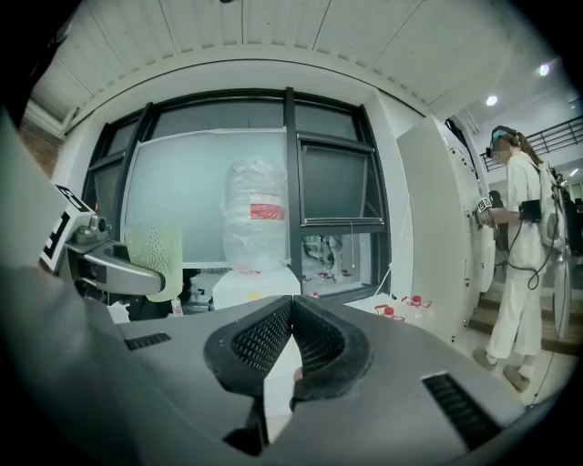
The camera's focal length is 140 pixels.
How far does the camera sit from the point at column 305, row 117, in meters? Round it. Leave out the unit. 1.31
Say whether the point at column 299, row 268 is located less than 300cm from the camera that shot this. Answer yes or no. Yes
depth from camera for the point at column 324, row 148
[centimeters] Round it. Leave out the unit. 122
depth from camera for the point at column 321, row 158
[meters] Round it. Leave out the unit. 1.25
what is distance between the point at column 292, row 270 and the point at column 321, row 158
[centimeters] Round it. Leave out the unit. 106
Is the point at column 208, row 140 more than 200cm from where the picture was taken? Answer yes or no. No
